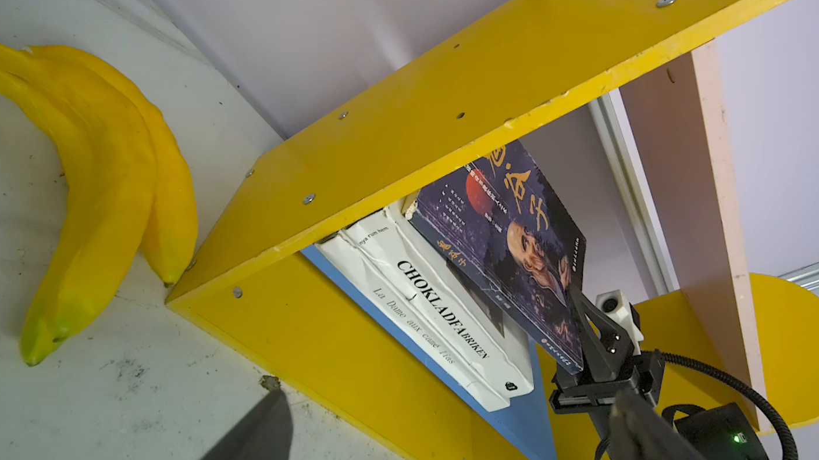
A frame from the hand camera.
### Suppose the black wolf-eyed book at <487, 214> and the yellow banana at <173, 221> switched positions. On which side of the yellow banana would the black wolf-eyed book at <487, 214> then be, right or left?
Left.

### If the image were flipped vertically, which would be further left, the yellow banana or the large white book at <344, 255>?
The yellow banana.

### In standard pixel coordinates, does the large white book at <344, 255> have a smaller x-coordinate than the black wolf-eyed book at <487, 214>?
Yes.

